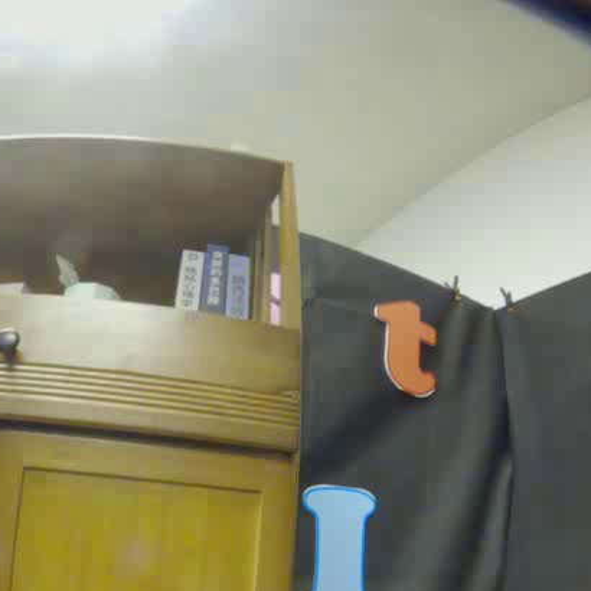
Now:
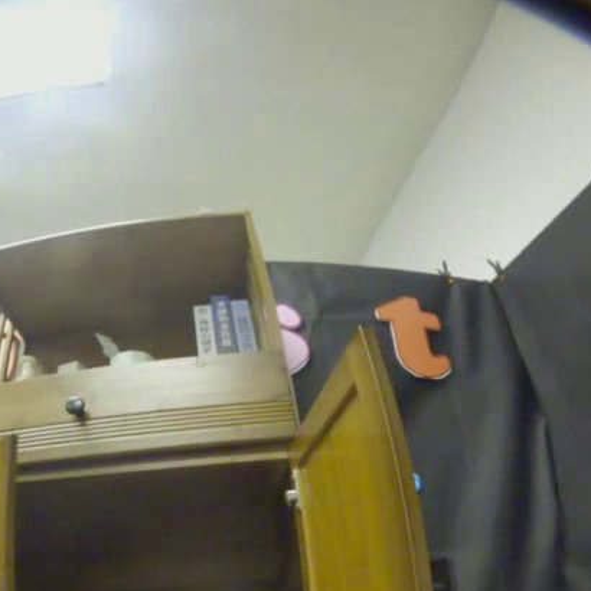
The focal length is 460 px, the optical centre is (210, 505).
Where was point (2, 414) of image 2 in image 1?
out of view
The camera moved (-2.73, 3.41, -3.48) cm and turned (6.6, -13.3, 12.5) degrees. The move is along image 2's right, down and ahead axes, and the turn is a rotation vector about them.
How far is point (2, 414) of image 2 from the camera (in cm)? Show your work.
Same point in image 1: out of view, so can't triangulate
Depth ≈ 61.4 cm
